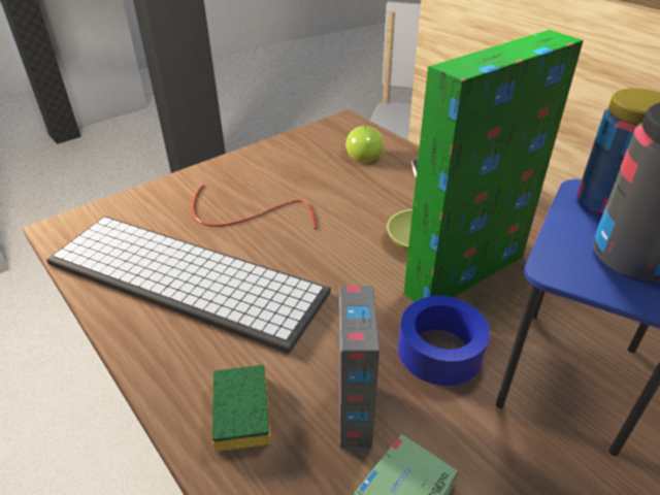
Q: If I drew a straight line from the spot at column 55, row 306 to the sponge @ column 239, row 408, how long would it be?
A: 164.4 cm
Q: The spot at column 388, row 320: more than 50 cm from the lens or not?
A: Yes
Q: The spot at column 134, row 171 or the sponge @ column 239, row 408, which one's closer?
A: The sponge @ column 239, row 408
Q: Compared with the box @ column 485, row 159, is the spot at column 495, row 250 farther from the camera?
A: Yes
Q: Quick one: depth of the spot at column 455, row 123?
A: 60.0 cm
